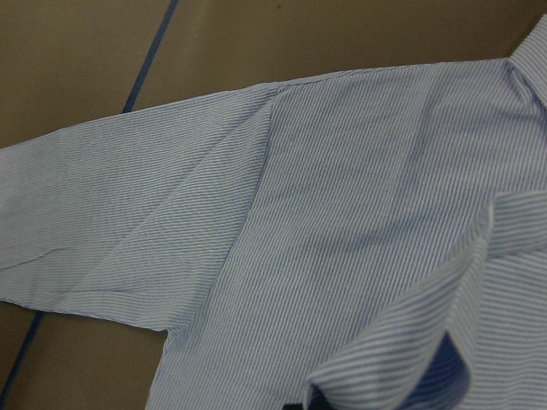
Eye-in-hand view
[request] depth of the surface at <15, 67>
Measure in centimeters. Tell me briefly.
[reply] I'd say 48.0 cm.
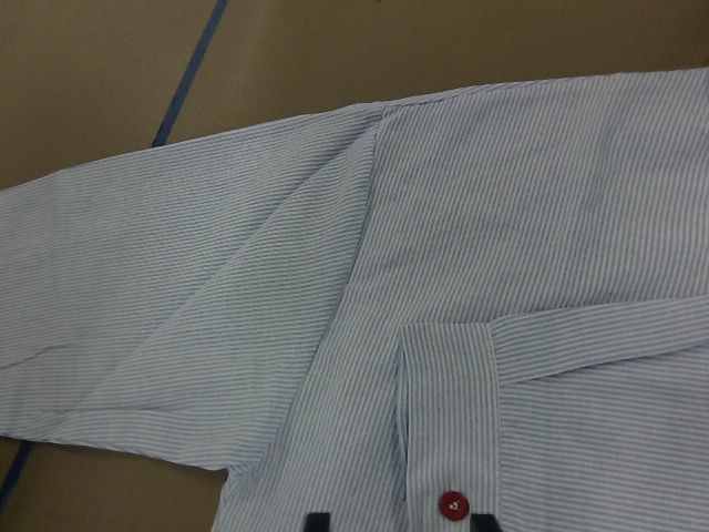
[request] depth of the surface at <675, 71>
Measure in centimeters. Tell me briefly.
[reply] I'd say 27.4 cm.
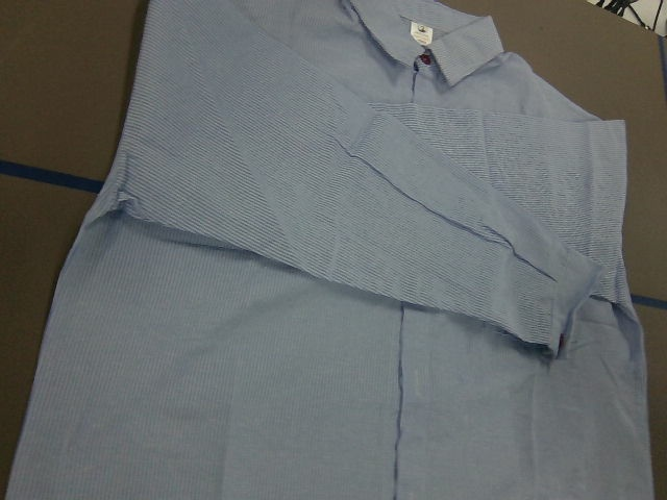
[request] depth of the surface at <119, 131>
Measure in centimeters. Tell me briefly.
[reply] I'd say 37.3 cm.
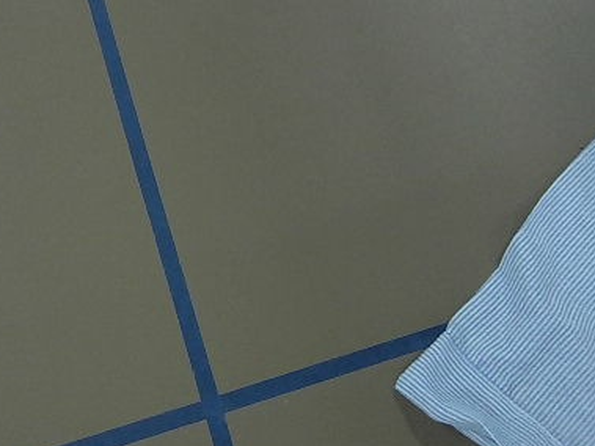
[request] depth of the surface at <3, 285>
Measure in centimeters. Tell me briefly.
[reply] I'd say 40.2 cm.
